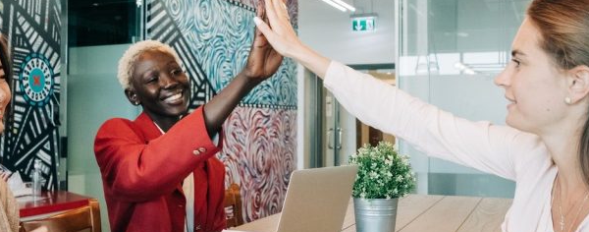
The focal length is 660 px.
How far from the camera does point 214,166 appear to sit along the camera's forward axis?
9.36ft

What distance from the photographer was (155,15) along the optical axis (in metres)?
5.23

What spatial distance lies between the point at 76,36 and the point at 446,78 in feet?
10.7

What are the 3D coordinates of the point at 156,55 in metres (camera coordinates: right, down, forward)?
(-0.59, -0.26, 2.80)

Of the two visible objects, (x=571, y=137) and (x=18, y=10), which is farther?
(x=18, y=10)

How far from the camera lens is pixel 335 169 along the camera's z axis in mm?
1874

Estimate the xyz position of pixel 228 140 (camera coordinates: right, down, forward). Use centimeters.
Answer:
(-66, 24, 646)

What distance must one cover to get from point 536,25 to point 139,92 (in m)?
1.80

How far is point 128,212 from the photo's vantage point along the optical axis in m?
2.47

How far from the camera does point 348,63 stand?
8985mm

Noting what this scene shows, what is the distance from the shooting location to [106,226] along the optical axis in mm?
5927

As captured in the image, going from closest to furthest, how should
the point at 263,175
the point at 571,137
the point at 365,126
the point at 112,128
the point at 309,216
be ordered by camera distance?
1. the point at 571,137
2. the point at 309,216
3. the point at 112,128
4. the point at 263,175
5. the point at 365,126

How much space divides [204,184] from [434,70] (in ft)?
11.2

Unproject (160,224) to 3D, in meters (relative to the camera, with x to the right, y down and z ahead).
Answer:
(-0.51, 0.41, 2.44)

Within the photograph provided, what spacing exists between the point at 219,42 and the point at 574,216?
5.22 m

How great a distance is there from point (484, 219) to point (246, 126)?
14.5ft

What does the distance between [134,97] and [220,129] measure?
740 millimetres

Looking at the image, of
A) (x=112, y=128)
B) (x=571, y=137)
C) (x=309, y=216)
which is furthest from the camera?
(x=112, y=128)

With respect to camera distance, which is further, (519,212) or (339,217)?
(339,217)

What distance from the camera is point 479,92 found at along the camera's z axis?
221 inches

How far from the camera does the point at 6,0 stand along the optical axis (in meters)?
3.74

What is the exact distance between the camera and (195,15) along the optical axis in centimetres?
593

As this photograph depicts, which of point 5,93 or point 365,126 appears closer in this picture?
point 5,93
